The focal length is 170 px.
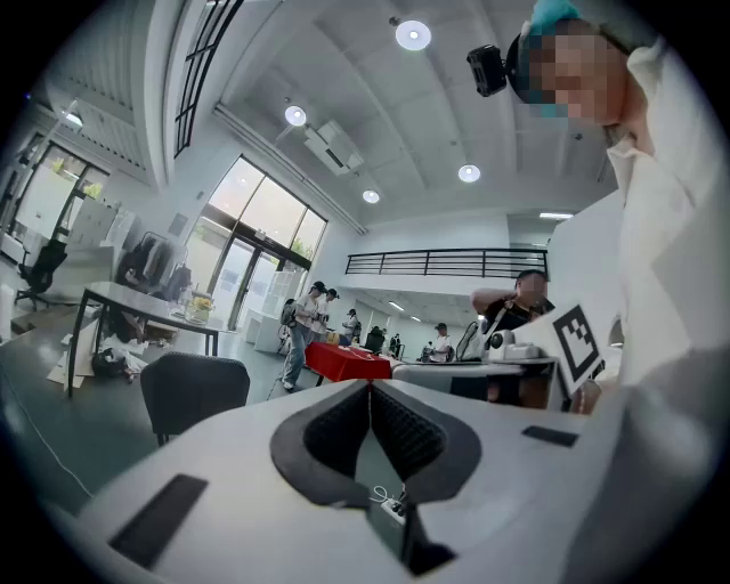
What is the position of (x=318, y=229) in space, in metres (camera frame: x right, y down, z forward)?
(-1.797, -2.262, 5.832)

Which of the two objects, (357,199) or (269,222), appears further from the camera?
(357,199)

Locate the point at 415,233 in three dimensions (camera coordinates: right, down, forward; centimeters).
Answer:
(152.6, -195.9, 537.6)

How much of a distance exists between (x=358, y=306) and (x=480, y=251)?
506.2 cm

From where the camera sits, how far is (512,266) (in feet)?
11.299

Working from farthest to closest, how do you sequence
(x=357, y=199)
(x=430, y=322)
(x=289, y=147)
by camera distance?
(x=430, y=322)
(x=357, y=199)
(x=289, y=147)

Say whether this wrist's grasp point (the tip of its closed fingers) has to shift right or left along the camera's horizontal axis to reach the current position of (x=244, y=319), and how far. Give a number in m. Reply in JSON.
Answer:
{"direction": "left", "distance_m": 3.406}

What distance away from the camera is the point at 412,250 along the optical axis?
17.105 feet

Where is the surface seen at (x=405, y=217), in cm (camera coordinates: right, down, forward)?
(129.2, -269.6, 577.6)

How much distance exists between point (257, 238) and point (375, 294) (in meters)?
4.423

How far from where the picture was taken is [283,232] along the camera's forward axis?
4.804 metres

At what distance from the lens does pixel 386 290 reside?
5.317 metres

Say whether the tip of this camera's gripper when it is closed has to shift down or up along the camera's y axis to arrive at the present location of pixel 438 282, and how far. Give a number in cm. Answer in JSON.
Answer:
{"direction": "up", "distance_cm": 33.6}

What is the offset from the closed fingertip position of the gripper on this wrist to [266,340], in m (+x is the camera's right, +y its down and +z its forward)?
(-2.270, 0.996, 3.294)

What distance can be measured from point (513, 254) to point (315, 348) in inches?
186.99

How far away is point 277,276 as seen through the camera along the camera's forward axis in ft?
13.804

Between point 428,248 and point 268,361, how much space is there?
195.66 inches

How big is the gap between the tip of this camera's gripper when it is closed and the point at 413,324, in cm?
827.6

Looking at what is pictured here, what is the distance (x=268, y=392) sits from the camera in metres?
1.751

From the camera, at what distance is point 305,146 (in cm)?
421.7

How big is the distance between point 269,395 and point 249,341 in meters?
2.466

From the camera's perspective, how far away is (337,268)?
6.262 m

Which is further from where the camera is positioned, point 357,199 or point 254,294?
point 357,199

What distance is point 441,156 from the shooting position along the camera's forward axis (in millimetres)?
4001

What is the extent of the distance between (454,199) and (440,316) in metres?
4.600

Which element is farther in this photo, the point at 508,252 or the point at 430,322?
the point at 430,322

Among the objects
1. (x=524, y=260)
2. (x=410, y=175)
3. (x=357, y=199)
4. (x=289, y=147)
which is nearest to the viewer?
(x=524, y=260)
